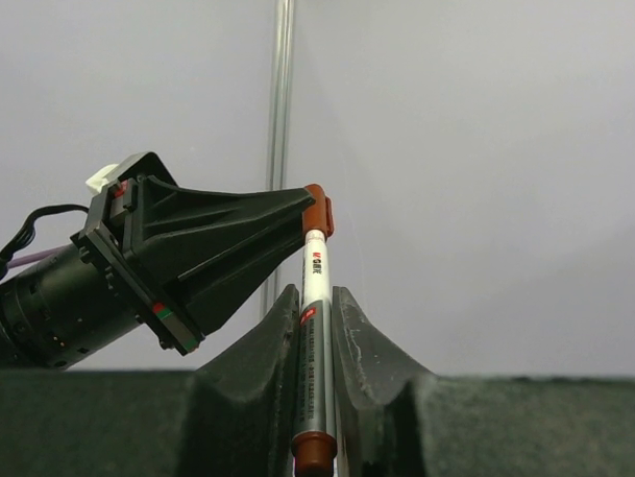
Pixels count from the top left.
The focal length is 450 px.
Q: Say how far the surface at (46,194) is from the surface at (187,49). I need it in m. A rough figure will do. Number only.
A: 0.38
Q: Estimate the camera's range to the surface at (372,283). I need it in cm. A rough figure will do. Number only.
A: 86
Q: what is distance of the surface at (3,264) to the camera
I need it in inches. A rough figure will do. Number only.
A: 9
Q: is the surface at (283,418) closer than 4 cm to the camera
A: no
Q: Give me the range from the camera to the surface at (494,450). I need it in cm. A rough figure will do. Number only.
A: 3
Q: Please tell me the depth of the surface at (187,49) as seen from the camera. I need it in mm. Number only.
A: 826
